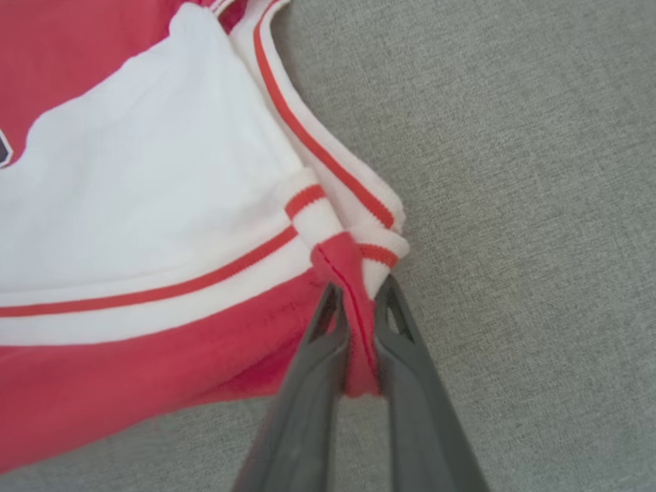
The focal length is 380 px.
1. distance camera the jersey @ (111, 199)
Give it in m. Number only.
0.159
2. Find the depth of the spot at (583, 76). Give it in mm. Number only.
136
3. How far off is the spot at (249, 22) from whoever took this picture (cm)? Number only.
17.1
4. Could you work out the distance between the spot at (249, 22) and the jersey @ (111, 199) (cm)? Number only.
9.2
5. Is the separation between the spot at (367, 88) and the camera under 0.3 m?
yes
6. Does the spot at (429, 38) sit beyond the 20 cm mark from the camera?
no
